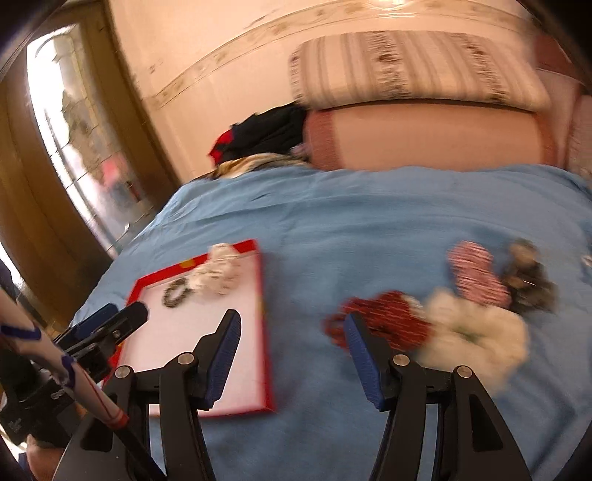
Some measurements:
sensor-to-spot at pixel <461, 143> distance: 400 mm.
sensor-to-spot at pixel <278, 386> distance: 200 mm.
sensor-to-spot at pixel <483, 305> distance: 165 mm.
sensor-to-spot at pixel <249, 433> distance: 164 mm.
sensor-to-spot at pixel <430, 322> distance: 176 mm.
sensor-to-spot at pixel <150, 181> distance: 989 mm.
